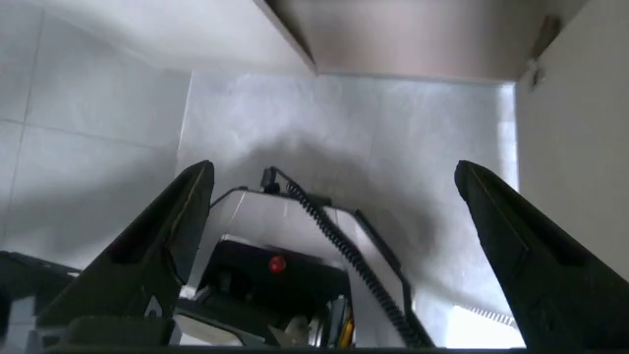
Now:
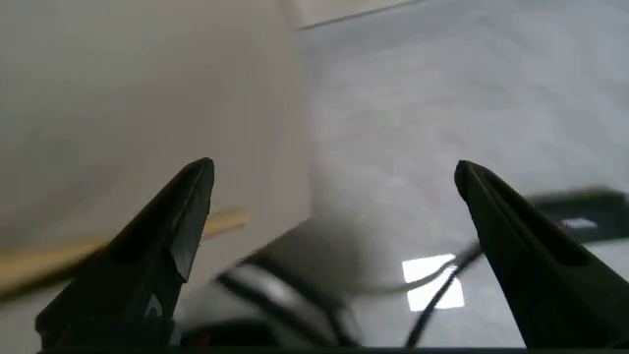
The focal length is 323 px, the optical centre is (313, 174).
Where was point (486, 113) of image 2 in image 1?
out of view
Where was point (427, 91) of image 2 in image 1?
out of view
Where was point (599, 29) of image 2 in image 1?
out of view
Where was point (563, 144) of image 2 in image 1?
out of view
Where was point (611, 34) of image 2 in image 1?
out of view
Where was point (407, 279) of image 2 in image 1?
out of view
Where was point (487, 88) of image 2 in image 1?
out of view
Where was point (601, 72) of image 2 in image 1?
out of view
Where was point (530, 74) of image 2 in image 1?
out of view
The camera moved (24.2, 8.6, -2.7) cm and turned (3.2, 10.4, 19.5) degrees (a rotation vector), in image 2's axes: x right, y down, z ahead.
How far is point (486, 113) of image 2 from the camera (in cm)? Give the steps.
In image 1: out of view, so can't triangulate
Estimated depth ≈ 69.4 cm
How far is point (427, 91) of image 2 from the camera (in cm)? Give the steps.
In image 1: out of view, so can't triangulate
Estimated depth ≈ 72.7 cm
